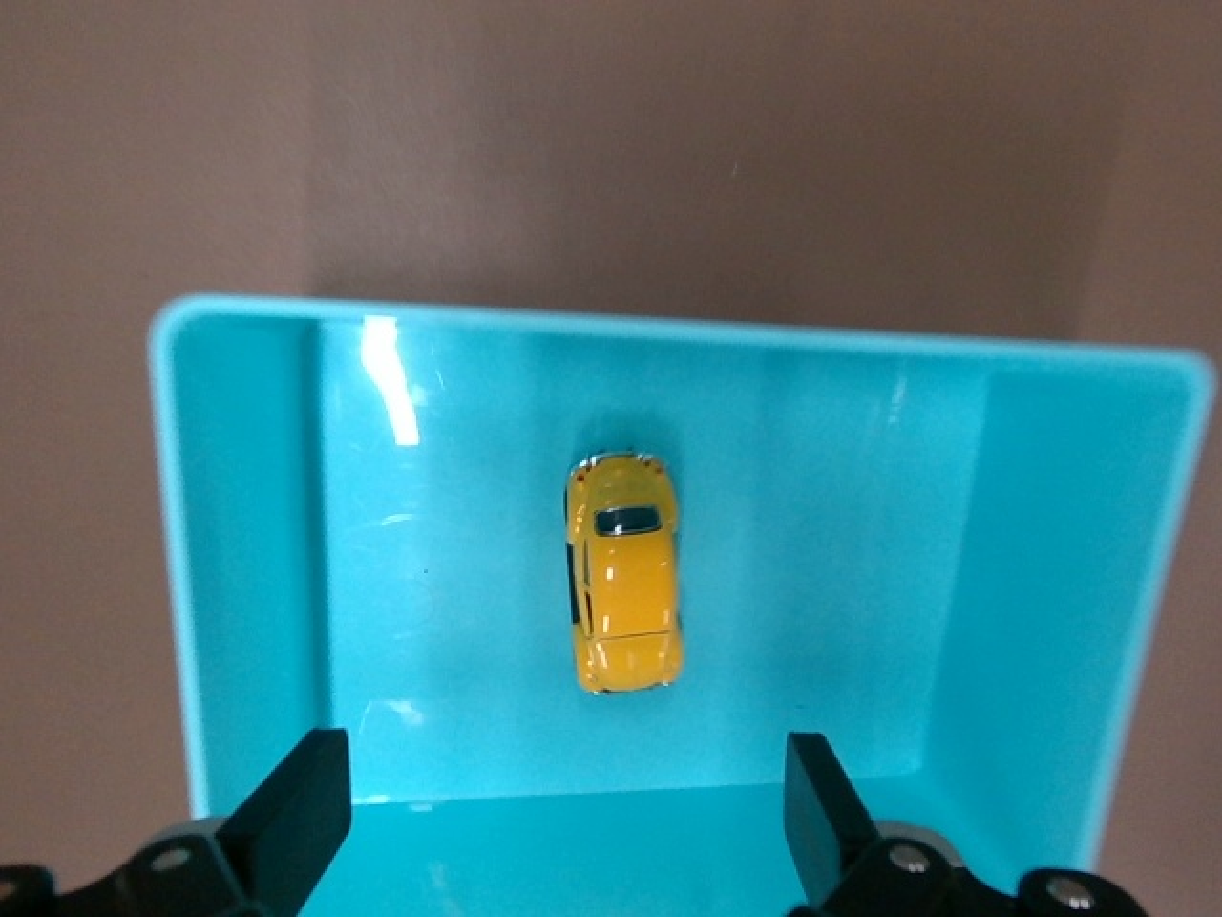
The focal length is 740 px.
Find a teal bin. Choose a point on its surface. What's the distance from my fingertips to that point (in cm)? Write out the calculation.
Where the fingertips would meet: at (570, 746), depth ≈ 16.4 cm
Teal bin: at (927, 543), depth ≈ 35.2 cm
Forward = object depth - fingertip depth = 35.2 - 16.4 = 18.8 cm
Right of the fingertips ≈ 15.8 cm
Down from the fingertips ≈ -2.6 cm
Total distance = √(forward² + right² + down²) = √(18.8² + 15.8² + (-2.6)²) = 24.7 cm
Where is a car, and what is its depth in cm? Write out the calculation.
Location: (621, 507)
Edge pixels: (619, 452), (629, 691)
Span in pixels = √((629 - 619)² + (691 - 452)²) = 239 px
Physical span ≈ 9.8 cm
Depth = focal length × physical span / span in pixels = 740 × 9.8 / 239 = 30.3 cm
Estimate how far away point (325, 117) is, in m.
0.271
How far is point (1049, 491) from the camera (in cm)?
30.4
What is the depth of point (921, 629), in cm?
36.3
